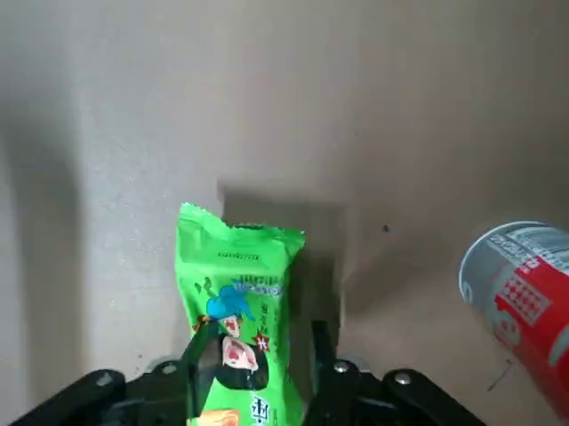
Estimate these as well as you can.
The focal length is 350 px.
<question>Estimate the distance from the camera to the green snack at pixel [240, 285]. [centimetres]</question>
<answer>~14.1 cm</answer>
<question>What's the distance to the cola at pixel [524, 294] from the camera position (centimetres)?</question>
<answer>~11.6 cm</answer>
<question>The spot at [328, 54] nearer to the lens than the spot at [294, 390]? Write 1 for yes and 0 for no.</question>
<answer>1</answer>
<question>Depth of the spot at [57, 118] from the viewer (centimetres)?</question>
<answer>~16.9 cm</answer>
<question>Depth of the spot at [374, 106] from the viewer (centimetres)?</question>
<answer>~14.9 cm</answer>
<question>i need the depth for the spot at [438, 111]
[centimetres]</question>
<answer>~14.6 cm</answer>
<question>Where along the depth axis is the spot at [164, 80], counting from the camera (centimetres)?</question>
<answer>~15.8 cm</answer>
